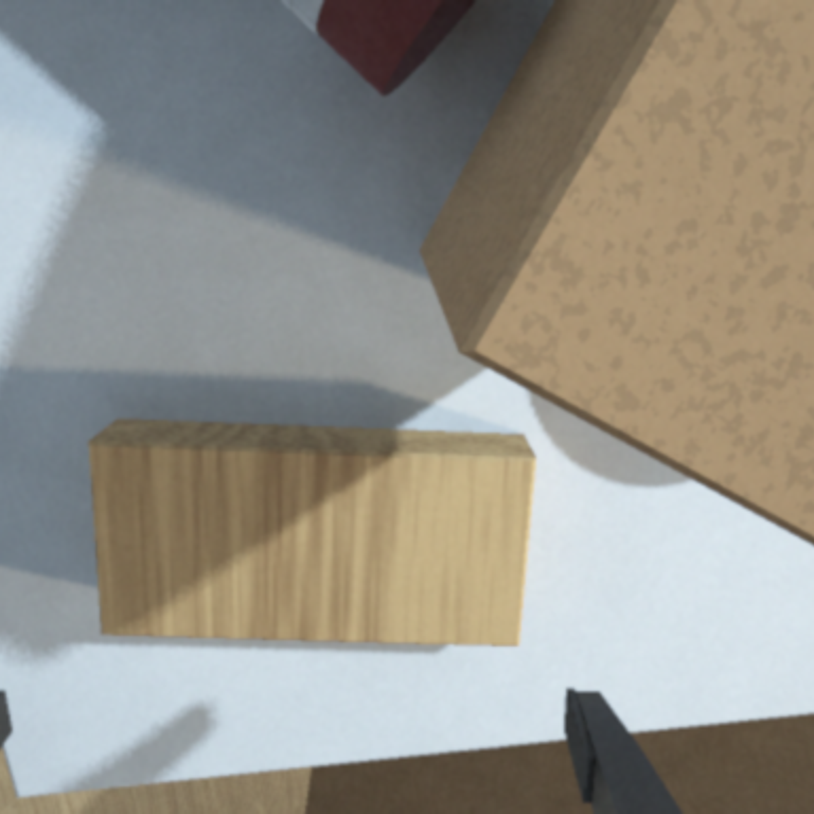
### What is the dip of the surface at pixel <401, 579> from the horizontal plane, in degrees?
0 deg

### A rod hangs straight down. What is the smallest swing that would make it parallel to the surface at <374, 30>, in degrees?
37 deg

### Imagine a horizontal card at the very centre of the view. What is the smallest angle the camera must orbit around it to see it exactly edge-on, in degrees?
75 deg

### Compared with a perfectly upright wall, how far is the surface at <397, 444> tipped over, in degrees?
1 deg

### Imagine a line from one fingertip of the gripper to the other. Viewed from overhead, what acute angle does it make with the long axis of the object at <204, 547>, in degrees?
3 deg

